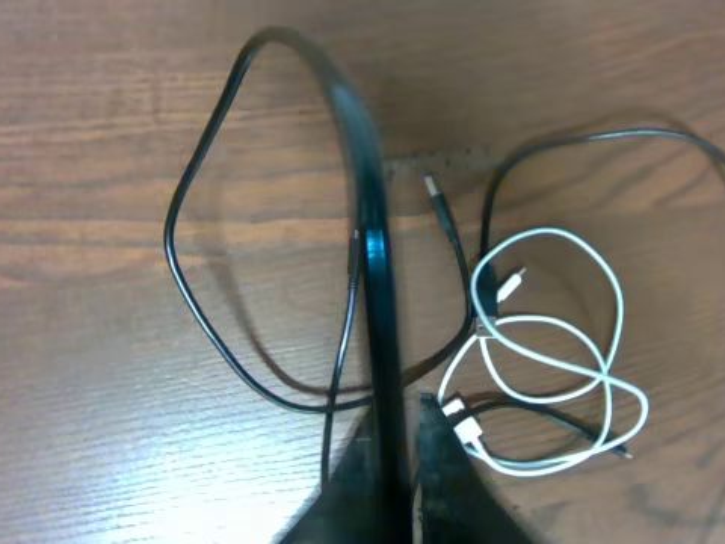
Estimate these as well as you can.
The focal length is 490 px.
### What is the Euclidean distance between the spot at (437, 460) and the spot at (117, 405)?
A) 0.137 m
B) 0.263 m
B) 0.263 m

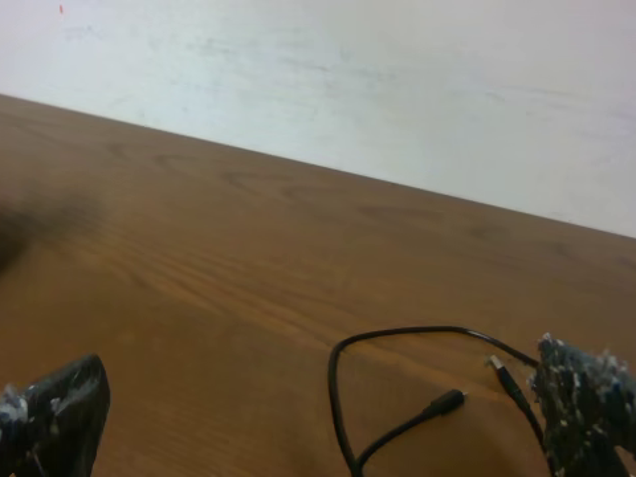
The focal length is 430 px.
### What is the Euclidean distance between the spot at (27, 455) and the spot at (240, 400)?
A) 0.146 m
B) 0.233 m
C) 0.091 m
B) 0.233 m

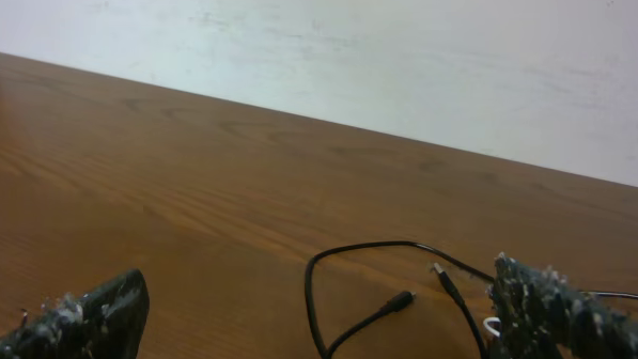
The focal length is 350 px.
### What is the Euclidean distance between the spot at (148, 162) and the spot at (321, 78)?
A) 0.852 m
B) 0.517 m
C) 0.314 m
C) 0.314 m

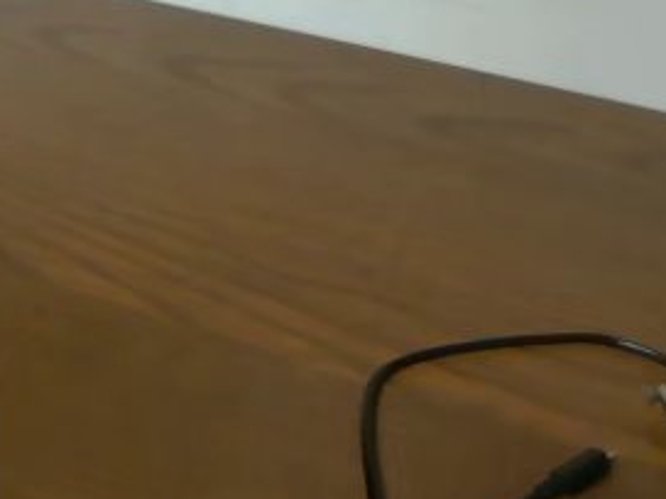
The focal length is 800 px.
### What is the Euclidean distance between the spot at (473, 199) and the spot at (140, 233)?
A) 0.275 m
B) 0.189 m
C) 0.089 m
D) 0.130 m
B) 0.189 m

